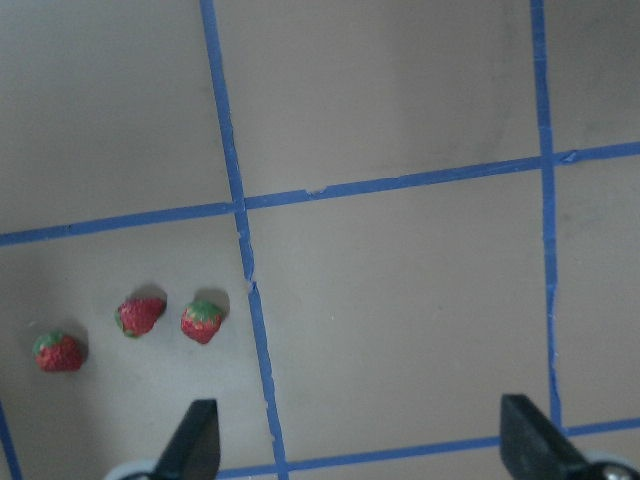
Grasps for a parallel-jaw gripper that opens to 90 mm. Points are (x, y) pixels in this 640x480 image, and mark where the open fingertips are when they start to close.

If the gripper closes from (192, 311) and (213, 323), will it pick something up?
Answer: No

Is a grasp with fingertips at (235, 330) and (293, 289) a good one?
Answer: No

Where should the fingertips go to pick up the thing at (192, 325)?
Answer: [[176, 298], [229, 335]]

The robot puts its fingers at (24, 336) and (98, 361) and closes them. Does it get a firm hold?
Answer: Yes

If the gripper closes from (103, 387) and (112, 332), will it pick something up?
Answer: No

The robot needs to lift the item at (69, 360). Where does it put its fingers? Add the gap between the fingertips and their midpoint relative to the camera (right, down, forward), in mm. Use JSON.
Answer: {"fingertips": [[59, 376], [62, 323]], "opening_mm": 47, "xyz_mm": [-215, 90, 383]}

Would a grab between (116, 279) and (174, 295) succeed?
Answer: No

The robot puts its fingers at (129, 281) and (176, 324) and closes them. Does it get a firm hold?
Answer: No

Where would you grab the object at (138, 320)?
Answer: [[119, 290], [163, 336]]

